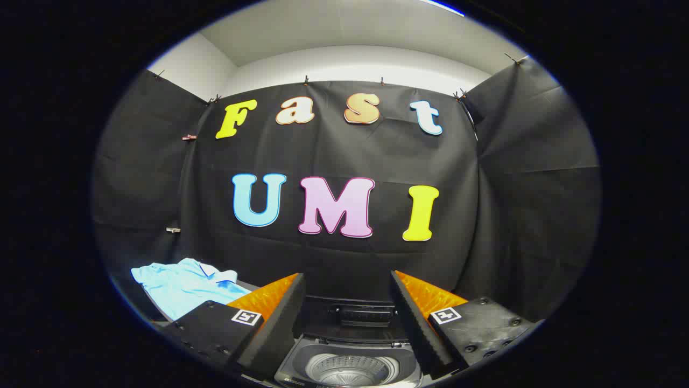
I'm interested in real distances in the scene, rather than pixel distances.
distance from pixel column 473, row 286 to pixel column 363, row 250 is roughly 68 cm
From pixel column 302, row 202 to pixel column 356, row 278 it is 51 cm.
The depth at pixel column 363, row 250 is 81 cm.
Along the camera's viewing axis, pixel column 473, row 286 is 66 cm out.
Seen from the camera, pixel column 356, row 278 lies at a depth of 80 cm.
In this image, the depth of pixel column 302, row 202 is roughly 84 cm.
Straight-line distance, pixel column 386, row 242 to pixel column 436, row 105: 102 cm.
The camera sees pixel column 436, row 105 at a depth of 88 cm.
